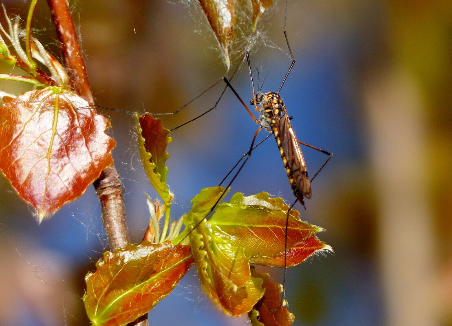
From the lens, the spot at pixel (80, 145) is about 5.5cm away.
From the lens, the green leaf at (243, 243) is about 6.4cm away.
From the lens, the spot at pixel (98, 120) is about 5.6cm away.
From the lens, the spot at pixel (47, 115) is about 5.5cm away.
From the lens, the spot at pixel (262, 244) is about 6.3cm away.
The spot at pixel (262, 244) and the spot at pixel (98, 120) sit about 2.6cm from each other.
